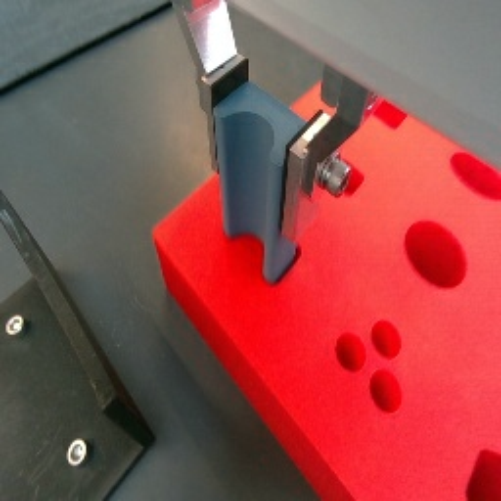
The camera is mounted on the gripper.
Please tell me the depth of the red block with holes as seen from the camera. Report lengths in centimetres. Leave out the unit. 14.6
